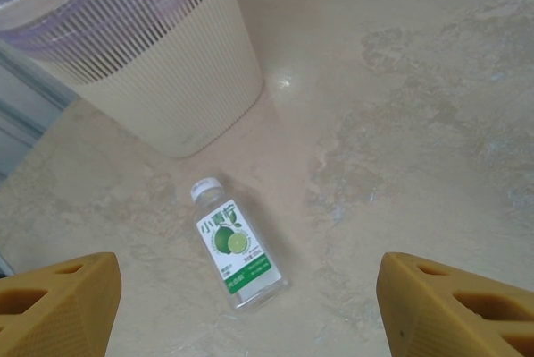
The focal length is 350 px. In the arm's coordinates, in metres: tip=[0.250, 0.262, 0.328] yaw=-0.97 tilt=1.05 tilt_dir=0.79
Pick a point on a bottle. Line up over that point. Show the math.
Bottle: at (251, 277)
Spot straight below the gripper: (347, 335)
Offset right in the image ~ -0.087 m
Offset up in the image ~ 0.052 m
Image right, in the arm's axes = (cos(yaw), sin(yaw)) = (cos(-0.97), sin(-0.97)) = (0.565, -0.825)
Image up, in the arm's axes = (-sin(yaw), cos(yaw)) = (0.825, 0.565)
Move = offset right * image right + offset up * image up = -0.087 * (0.565, -0.825) + 0.052 * (0.825, 0.565) = (-0.006, 0.101) m
Target = tip + move = (0.250, 0.262) + (-0.006, 0.101) = (0.244, 0.363) m
Distance to move = sqrt((-0.006)**2 + 0.101**2) = 0.101 m
Lined up before the move (within 0.02 m)? 0.101 >= 0.02, so no
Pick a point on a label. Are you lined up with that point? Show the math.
Label: at (237, 253)
Spot straight below the gripper: (347, 335)
Offset right in the image ~ -0.103 m
Offset up in the image ~ 0.078 m
Image right, in the arm's axes = (cos(yaw), sin(yaw)) = (cos(-0.97), sin(-0.97)) = (0.565, -0.825)
Image up, in the arm's axes = (-sin(yaw), cos(yaw)) = (0.825, 0.565)
Move = offset right * image right + offset up * image up = -0.103 * (0.565, -0.825) + 0.078 * (0.825, 0.565) = (0.006, 0.129) m
Target = tip + move = (0.250, 0.262) + (0.006, 0.129) = (0.256, 0.391) m
Distance to move = sqrt(0.006**2 + 0.129**2) = 0.129 m
Lined up (within 0.02 m)? 0.129 >= 0.02, so no
